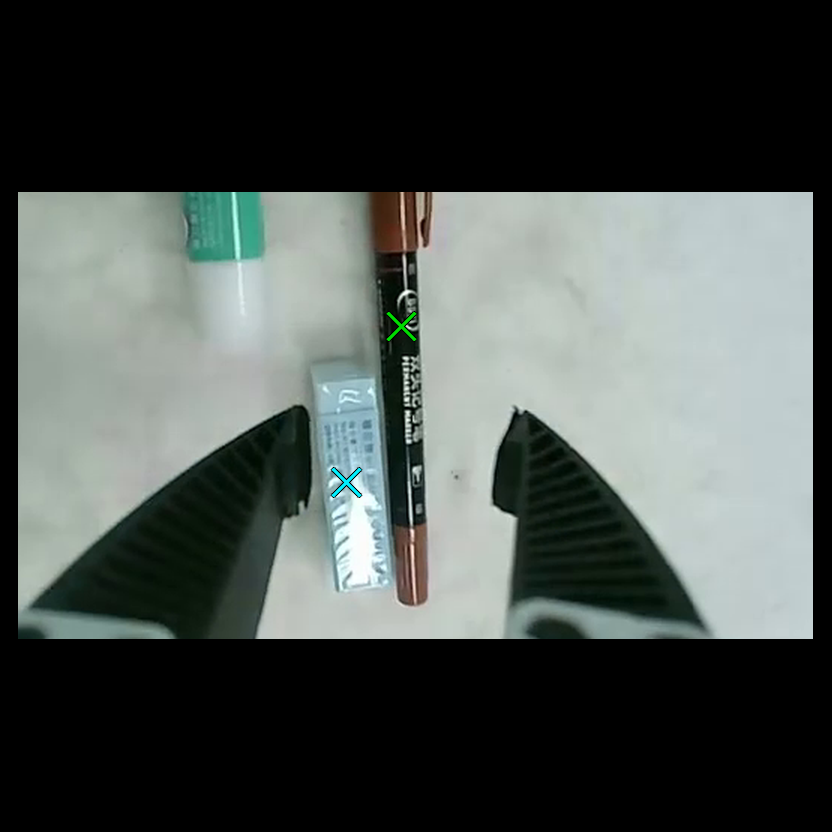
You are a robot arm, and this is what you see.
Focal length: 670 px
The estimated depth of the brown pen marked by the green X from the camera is 17.8 cm.
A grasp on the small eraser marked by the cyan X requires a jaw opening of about 1.6 cm.
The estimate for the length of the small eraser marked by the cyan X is 6.1 cm.
